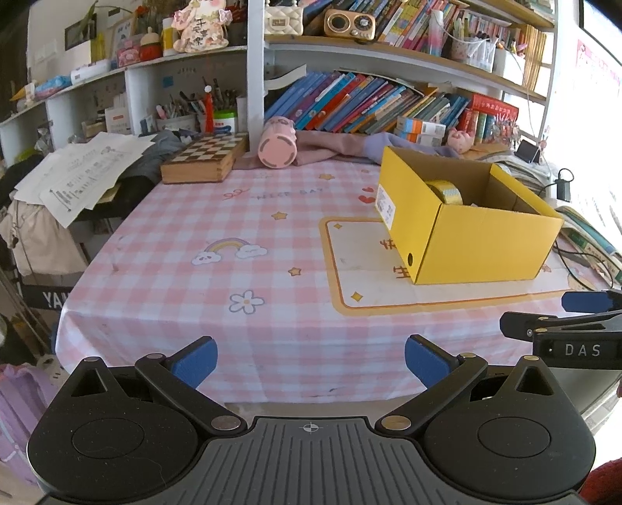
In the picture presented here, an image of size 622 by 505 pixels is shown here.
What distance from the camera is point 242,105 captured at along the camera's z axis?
725 mm

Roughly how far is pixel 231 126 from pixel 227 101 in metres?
0.156

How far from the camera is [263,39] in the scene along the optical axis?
22.01 inches

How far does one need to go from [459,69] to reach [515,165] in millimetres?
351

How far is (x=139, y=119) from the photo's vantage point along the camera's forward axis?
74.0 cm

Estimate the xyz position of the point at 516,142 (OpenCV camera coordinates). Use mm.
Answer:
(694, -427, 741)

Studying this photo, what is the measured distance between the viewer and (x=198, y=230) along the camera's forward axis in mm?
433

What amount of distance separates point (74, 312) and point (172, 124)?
748 mm

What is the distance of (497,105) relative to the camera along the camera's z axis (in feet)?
2.435

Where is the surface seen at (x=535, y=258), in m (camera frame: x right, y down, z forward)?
(0.340, -0.015, 0.349)

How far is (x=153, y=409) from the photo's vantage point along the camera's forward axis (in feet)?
0.193

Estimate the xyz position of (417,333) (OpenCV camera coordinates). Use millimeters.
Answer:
(120, 74, 313)

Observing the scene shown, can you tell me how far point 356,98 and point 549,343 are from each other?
825mm

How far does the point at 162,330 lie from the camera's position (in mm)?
299

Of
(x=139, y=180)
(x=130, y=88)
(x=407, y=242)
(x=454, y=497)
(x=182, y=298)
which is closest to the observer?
(x=454, y=497)

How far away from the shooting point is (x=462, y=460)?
4.4 centimetres

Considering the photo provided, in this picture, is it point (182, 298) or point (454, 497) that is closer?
point (454, 497)

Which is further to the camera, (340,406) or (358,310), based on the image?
(340,406)

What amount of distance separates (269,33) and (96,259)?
2.157 feet

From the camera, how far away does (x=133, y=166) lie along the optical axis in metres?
0.546

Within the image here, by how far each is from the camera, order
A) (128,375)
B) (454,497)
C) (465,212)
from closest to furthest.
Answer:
(454,497) → (128,375) → (465,212)

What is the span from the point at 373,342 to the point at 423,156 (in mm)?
340
